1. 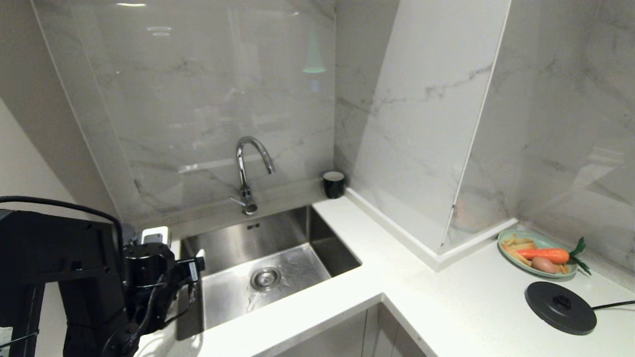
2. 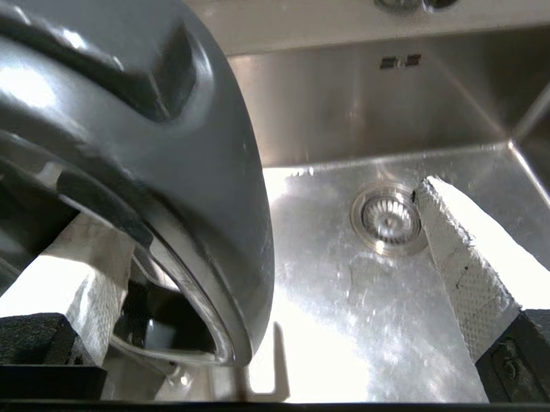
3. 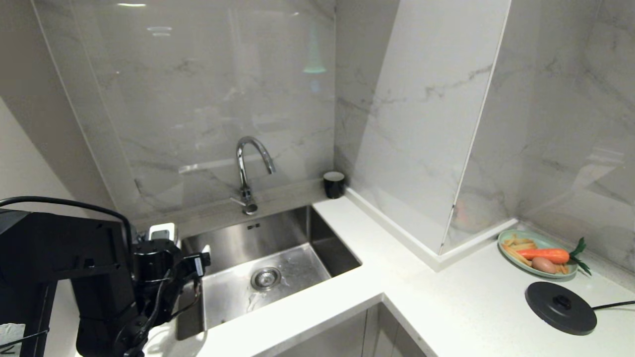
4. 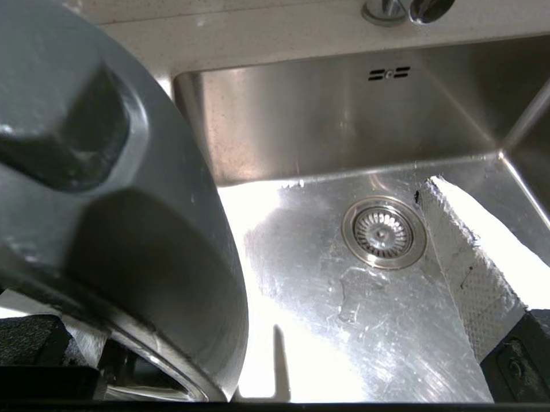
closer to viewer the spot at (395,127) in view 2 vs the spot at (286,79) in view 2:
spot at (286,79) in view 2
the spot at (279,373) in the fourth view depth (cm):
42.2
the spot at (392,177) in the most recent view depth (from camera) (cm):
57.1
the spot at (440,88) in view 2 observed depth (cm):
48.0
